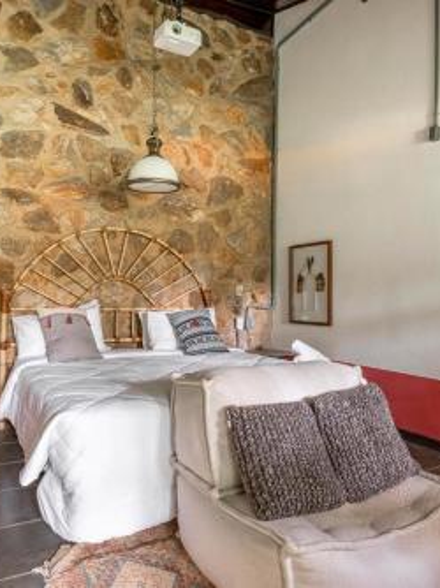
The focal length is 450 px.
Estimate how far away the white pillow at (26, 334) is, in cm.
346.7
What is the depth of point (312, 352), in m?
2.89
